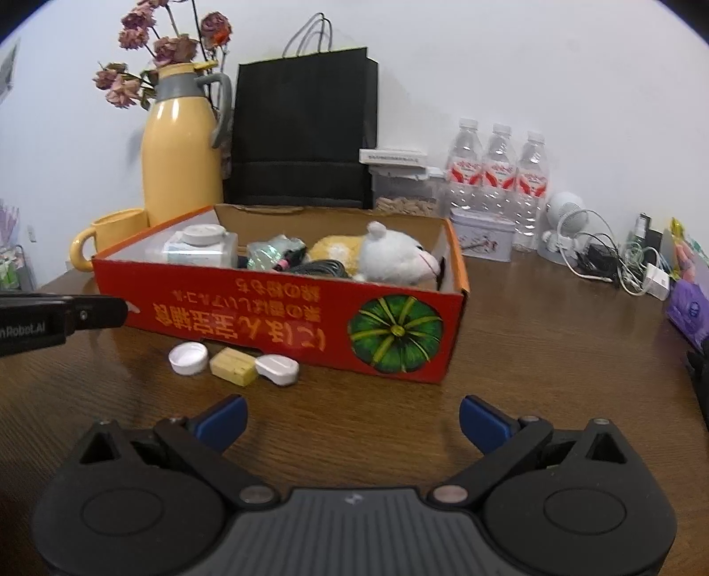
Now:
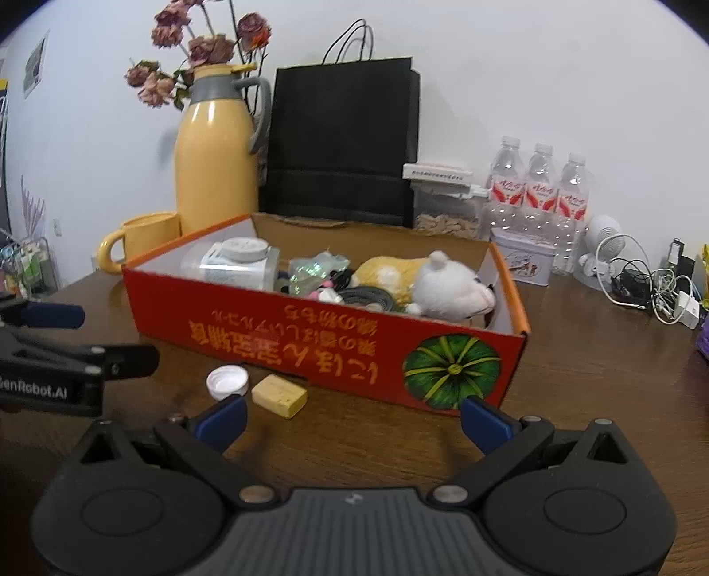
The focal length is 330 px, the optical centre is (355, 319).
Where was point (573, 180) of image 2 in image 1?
[532, 159]
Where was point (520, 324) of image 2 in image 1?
[460, 284]
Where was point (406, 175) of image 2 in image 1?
[362, 160]
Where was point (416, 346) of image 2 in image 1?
[358, 309]
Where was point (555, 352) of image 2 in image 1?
[513, 320]
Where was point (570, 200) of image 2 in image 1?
[530, 178]
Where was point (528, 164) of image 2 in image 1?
[486, 145]
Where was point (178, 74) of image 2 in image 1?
[144, 75]
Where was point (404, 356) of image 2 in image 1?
[347, 320]
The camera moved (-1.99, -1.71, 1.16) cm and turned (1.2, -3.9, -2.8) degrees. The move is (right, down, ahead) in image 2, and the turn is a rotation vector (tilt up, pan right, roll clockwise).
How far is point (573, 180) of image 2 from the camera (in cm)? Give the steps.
In image 1: (532, 159)
Lens distortion: too large to triangulate
Depth: about 44.6 cm
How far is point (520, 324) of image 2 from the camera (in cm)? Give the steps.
In image 1: (460, 284)
Lens distortion: too large to triangulate
Depth: about 17.9 cm
